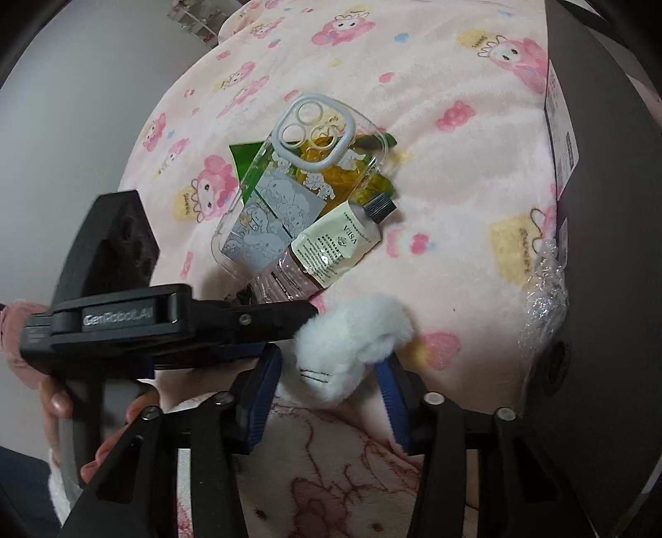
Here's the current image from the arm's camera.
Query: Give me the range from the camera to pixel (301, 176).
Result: About 16.1 cm from the camera.
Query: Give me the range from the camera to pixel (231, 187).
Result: About 24.3 cm from the camera.
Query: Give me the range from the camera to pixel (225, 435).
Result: About 6.4 cm from the camera.
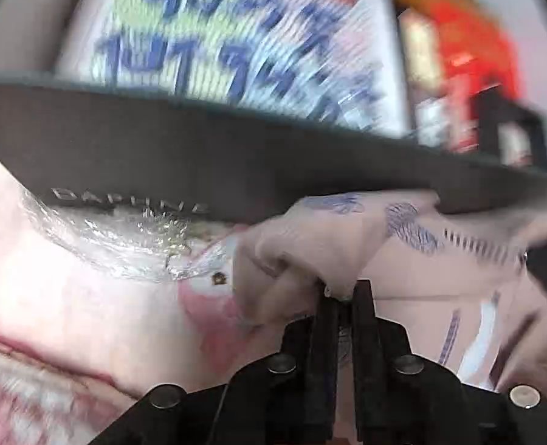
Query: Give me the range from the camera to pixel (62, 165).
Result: About 11.7 cm from the camera.
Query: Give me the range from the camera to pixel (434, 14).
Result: About 19.6 cm from the camera.
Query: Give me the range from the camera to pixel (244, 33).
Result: About 16.0 cm from the camera.
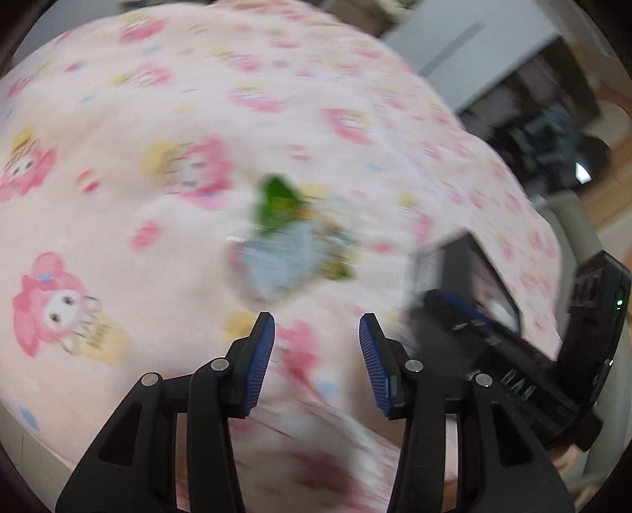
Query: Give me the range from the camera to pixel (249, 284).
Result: About 20.8 cm from the camera.
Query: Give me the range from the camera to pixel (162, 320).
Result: About 16.1 cm from the camera.
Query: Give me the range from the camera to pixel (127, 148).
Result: About 16.8 cm from the camera.
